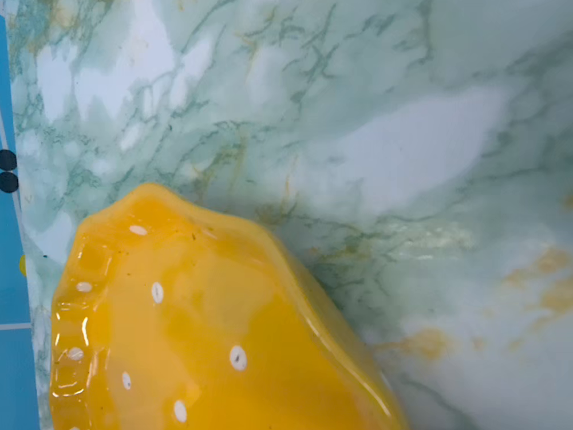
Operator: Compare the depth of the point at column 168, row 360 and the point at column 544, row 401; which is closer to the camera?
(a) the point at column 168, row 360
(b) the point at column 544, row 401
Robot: (b)
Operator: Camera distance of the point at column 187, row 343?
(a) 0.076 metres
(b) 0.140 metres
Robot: (b)
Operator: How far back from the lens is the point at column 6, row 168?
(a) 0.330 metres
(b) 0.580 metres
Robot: (a)
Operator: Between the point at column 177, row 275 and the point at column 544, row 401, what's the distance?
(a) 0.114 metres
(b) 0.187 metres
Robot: (a)
